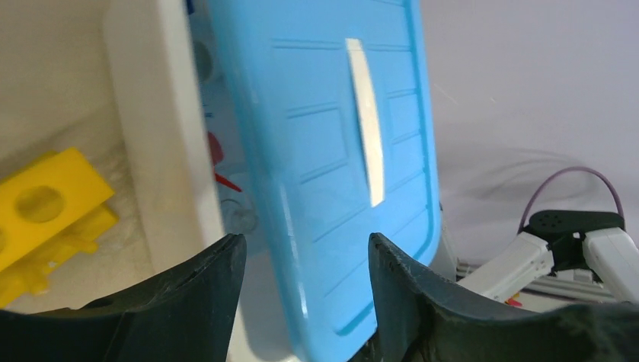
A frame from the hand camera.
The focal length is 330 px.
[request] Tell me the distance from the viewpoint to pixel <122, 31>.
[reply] About 26.1 cm
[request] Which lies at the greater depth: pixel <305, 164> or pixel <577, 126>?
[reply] Pixel <577, 126>
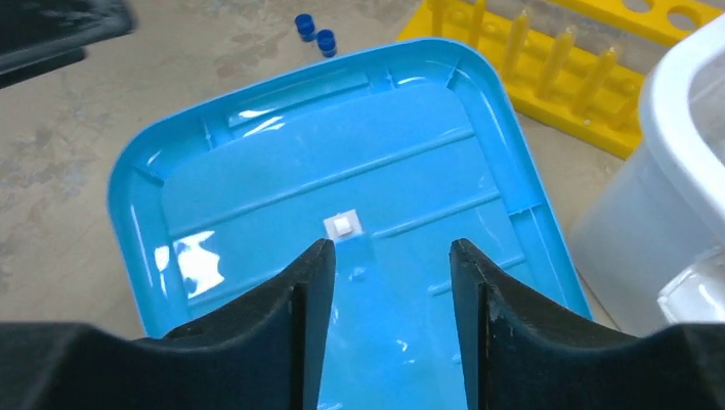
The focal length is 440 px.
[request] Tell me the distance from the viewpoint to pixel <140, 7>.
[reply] About 43.5 cm
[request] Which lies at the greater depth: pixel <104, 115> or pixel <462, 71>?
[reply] Pixel <104, 115>
